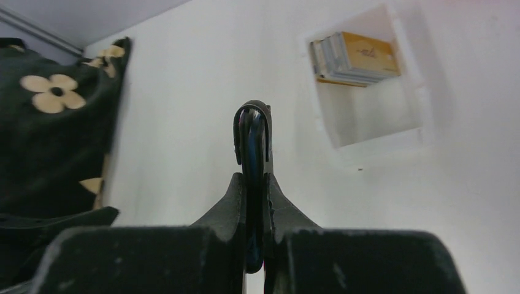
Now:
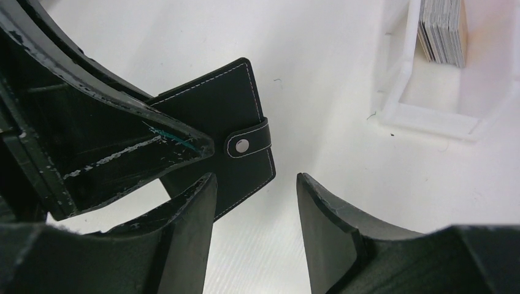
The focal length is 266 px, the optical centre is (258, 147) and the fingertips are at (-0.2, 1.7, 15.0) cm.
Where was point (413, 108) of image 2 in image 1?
[353, 146]
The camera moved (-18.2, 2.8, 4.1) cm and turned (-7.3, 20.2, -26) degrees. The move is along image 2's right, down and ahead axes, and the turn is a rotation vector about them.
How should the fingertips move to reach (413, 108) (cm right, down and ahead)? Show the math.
Same point in image 1: (353, 146)
Lens distortion: small
Corrected for the turn = (353, 146) rotated by (7.3, -20.2, 26) degrees = (257, 133)
Disparity in x = 257 − 413 = -156 px
Pixels from centre = 257 − 258 = -1 px
Depth = (focal length × move right − pixels from centre × move ahead) ÷ disparity = (266 × (-18.2) − (-1) × 4.1) ÷ (-156) = (-4841.2 − (-4.1)) ÷ (-156) = -4837.1 ÷ (-156) = 31.0 cm
Right of the camera = (x − centre x) × depth ÷ focal length = (413 − 258) × 31.0 ÷ 266 = 18.1 cm
Down from the camera = (y − centre y) × depth ÷ focal length = (108 − 147) × 31.0 ÷ 266 = -4.5 cm
Offset = (right, down, depth) − fingertips = (18.1, -4.5, 31.0) − (-0.2, 1.7, 15.0) = (18.3, -6.2, 16.0) cm
Between the fingers? no
